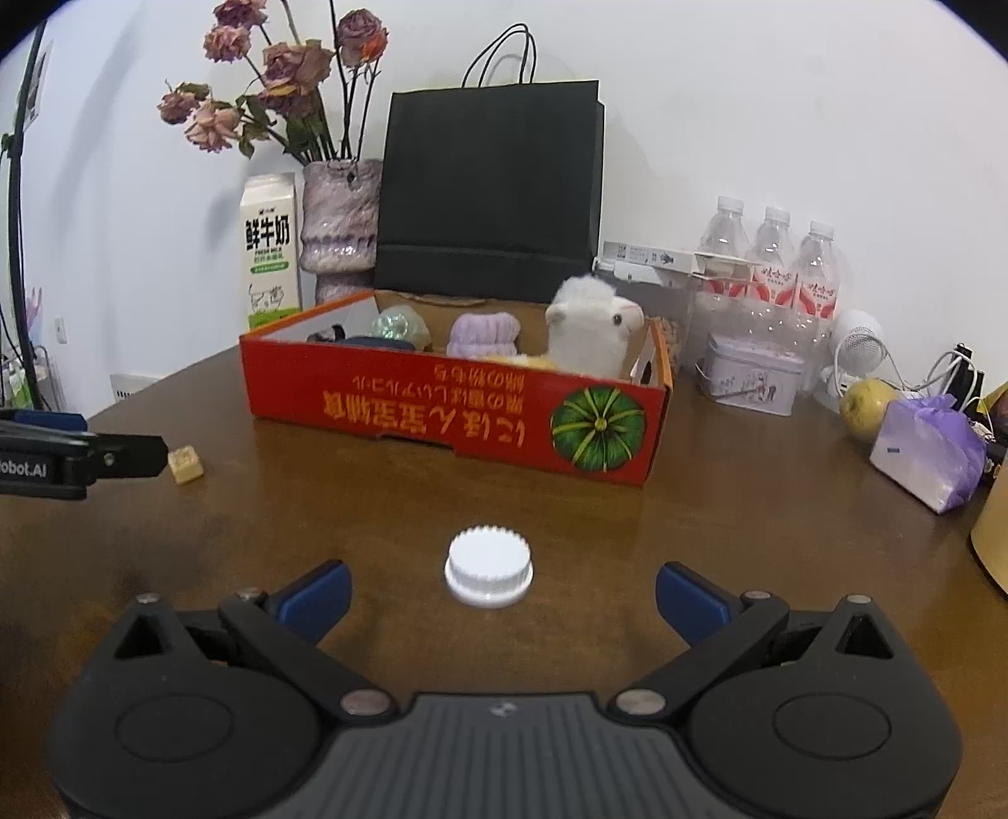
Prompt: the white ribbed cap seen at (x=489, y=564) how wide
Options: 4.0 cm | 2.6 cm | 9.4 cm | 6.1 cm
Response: 4.0 cm

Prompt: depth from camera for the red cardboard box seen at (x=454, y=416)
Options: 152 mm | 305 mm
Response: 305 mm

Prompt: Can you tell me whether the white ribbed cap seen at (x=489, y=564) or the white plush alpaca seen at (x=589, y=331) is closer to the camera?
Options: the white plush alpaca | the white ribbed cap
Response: the white ribbed cap

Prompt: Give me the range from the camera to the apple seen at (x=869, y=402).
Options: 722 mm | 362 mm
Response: 362 mm

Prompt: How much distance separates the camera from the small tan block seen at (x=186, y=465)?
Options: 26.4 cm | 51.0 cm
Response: 26.4 cm

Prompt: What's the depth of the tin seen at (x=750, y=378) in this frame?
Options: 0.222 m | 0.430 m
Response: 0.430 m

